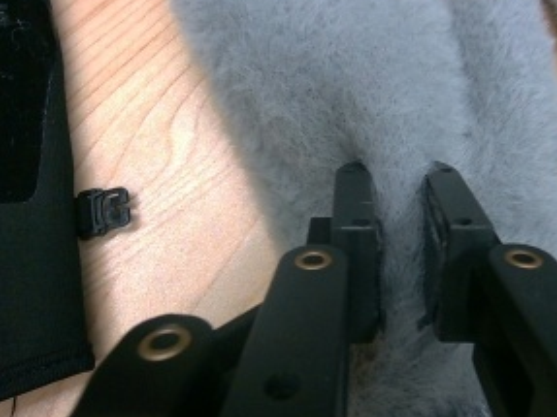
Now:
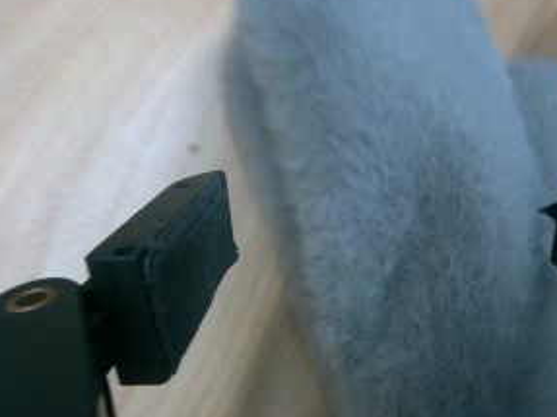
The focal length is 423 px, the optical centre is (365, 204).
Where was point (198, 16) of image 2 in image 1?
out of view
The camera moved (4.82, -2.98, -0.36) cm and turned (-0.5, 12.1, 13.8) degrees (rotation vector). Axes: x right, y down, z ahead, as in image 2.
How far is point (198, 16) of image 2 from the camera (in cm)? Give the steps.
In image 1: out of view, so can't triangulate
Depth ≈ 16.8 cm
